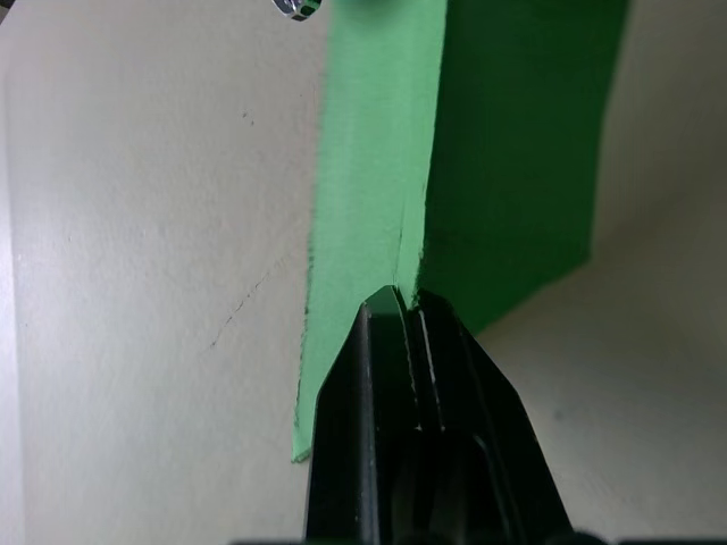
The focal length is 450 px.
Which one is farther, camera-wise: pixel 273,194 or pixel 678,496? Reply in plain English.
Pixel 273,194 is the farther one.
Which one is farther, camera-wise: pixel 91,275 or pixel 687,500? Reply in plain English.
Pixel 91,275 is the farther one.
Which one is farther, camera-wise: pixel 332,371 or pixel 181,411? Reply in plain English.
Pixel 181,411 is the farther one.
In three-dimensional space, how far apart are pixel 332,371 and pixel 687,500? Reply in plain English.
Roughly 2.8in.
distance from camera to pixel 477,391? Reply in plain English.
About 2.6in from the camera.
